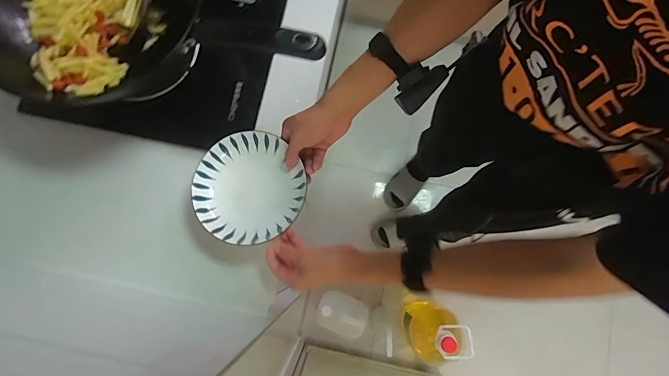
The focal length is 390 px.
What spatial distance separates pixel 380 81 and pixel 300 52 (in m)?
0.111

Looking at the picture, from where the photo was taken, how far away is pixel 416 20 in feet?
1.521

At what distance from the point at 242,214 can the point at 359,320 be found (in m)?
0.668

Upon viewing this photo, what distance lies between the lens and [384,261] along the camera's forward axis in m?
0.511

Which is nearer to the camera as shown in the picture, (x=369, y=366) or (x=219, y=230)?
(x=219, y=230)

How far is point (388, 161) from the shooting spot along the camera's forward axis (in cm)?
146.0

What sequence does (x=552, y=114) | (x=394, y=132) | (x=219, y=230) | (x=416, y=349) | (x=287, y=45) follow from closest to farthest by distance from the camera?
(x=552, y=114), (x=287, y=45), (x=219, y=230), (x=416, y=349), (x=394, y=132)

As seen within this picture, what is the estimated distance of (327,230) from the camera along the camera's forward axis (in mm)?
1370

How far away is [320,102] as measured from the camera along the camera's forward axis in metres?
0.530

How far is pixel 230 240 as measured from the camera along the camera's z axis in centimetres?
57.7

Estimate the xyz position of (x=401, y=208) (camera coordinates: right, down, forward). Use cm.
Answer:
(24.2, 7.4, 142.8)

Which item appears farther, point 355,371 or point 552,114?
point 355,371

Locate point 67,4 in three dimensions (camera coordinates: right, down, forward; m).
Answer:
(-0.399, -0.274, 0.589)

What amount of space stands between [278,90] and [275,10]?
15.0 centimetres

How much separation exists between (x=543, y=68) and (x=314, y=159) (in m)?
0.323

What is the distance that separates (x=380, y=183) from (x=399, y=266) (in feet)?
3.150

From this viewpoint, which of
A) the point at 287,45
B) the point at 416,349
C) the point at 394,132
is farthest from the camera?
the point at 394,132

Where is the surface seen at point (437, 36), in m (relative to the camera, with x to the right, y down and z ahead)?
(0.123, -0.180, 0.470)

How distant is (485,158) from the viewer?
0.791m

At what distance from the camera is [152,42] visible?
61.2 cm

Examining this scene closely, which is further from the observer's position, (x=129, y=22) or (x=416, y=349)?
(x=416, y=349)

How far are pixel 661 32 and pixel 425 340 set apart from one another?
1.187 m

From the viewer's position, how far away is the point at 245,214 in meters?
0.608
